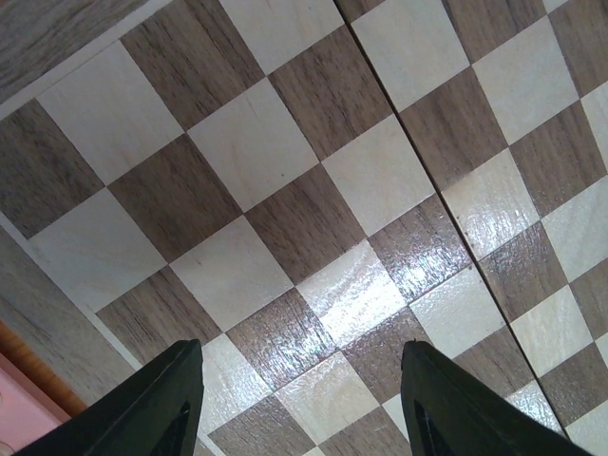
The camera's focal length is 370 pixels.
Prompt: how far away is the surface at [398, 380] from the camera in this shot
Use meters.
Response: 0.142

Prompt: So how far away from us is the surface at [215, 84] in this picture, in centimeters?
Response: 11.0

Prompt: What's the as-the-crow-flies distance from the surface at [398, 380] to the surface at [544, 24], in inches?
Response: 5.2

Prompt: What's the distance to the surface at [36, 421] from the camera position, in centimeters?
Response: 15.0

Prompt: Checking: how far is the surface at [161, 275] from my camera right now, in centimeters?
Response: 12.1

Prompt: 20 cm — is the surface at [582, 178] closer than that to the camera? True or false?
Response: True

